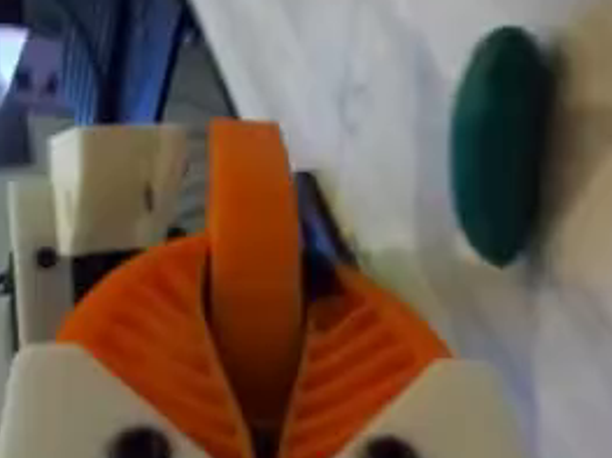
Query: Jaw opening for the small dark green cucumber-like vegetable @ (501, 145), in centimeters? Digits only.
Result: 3.7
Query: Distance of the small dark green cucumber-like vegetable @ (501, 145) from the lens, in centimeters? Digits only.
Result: 30.8
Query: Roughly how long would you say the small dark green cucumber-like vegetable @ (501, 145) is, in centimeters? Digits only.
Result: 8.9
